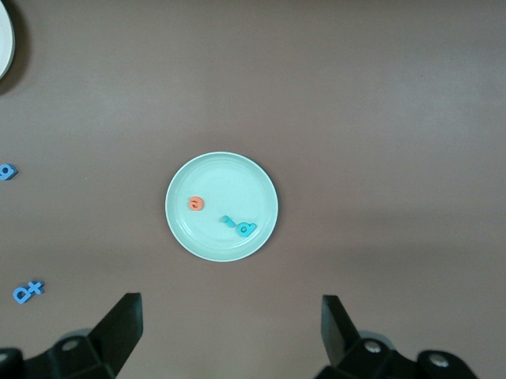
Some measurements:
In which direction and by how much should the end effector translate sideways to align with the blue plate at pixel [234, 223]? 2.3 cm left
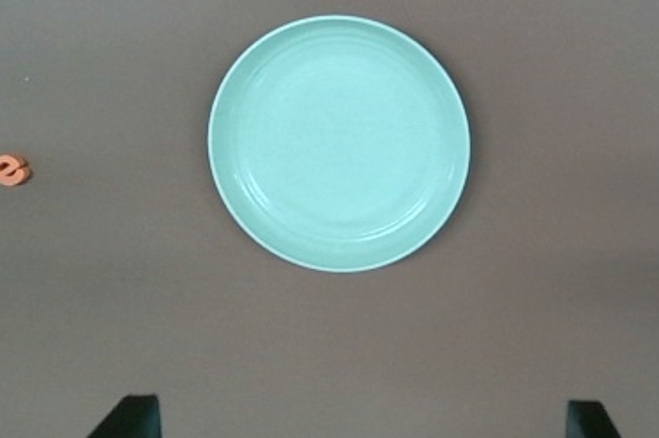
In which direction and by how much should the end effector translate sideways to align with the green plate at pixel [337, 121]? 4.7 cm left
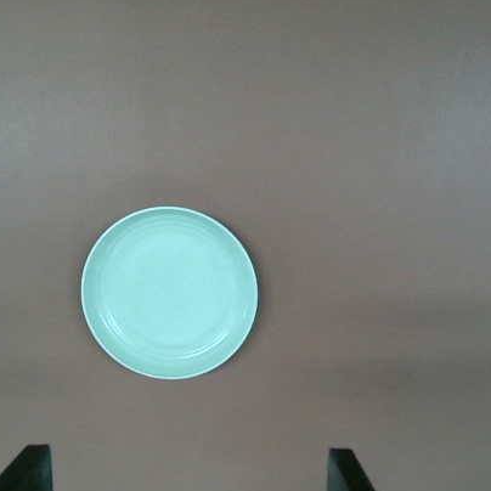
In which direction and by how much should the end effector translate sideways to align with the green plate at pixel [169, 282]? 5.0 cm left
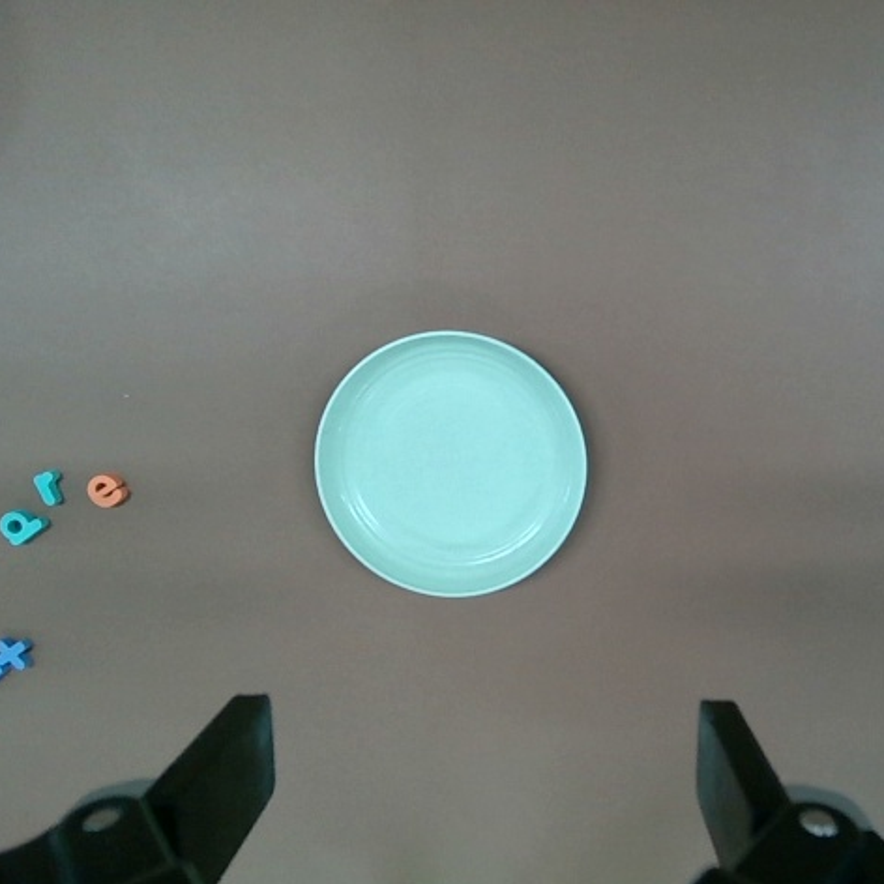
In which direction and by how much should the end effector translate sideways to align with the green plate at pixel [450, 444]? 5.3 cm left
